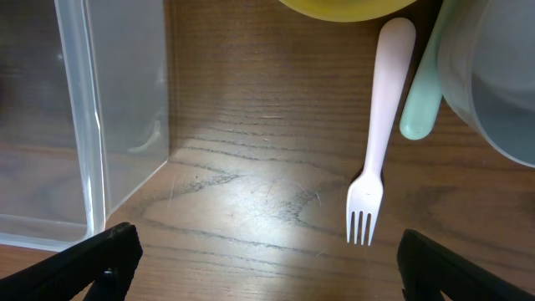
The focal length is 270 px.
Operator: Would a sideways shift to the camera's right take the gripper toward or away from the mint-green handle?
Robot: Toward.
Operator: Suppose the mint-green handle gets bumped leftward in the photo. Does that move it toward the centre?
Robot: Yes.
